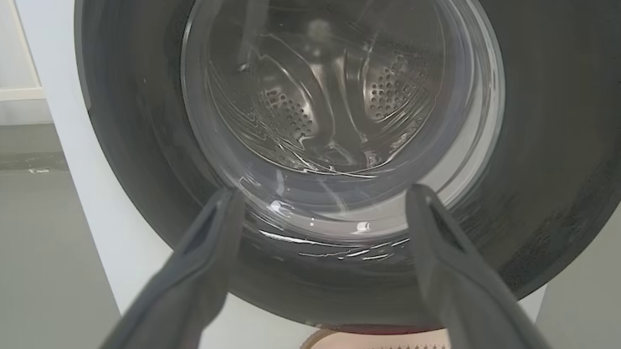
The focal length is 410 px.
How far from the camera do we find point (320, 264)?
460mm

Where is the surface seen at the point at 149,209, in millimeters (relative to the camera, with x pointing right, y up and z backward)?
(-176, -38, -462)

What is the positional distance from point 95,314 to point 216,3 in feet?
2.211

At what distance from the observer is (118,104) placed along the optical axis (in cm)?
40.3

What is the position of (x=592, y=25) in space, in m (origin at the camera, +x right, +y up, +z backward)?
(0.195, 0.102, -0.265)

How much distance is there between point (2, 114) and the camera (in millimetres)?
1260

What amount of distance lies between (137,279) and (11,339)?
40.2 centimetres

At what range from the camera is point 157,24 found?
1.227 feet

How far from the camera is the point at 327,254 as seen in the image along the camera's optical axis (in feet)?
1.506

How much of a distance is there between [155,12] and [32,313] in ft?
2.363

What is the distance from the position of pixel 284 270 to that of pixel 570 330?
0.545 metres

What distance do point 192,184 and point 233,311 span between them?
21.6 cm

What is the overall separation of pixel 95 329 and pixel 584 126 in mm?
810

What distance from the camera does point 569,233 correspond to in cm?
34.4

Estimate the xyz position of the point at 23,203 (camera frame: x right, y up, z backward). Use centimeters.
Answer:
(-77.8, -7.9, -113.3)

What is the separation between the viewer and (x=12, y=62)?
1.125 meters

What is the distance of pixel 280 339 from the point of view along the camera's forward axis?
61.0 cm

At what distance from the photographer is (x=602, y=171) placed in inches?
12.04
